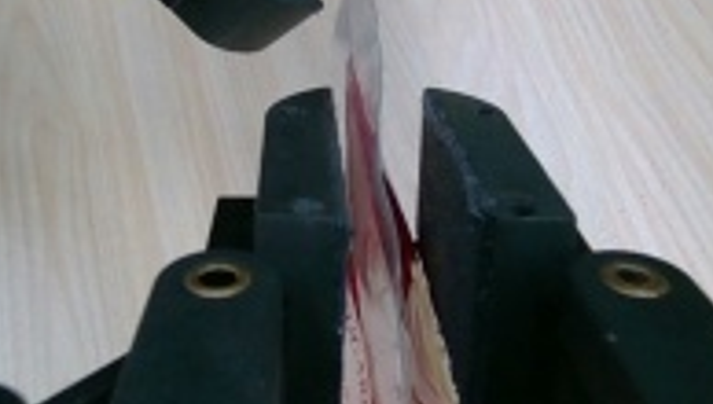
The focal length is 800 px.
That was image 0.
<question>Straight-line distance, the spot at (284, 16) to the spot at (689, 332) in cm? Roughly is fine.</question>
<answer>9 cm</answer>
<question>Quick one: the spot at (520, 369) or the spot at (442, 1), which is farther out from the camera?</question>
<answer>the spot at (442, 1)</answer>
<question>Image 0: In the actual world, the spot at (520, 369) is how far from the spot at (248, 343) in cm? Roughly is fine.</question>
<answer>3 cm</answer>
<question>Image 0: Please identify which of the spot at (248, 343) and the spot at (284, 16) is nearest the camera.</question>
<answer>the spot at (248, 343)</answer>
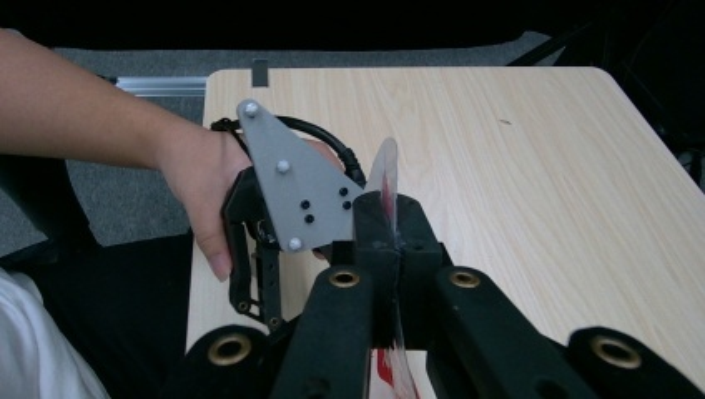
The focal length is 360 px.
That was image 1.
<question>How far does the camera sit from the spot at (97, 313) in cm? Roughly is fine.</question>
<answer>35 cm</answer>
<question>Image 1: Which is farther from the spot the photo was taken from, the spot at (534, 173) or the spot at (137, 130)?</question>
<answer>the spot at (534, 173)</answer>
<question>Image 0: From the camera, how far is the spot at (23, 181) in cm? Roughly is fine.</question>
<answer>29 cm</answer>
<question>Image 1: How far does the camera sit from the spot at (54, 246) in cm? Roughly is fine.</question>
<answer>44 cm</answer>
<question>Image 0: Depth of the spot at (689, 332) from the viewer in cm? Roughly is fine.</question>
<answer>7 cm</answer>
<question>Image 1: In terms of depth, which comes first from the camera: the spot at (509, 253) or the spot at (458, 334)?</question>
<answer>the spot at (458, 334)</answer>
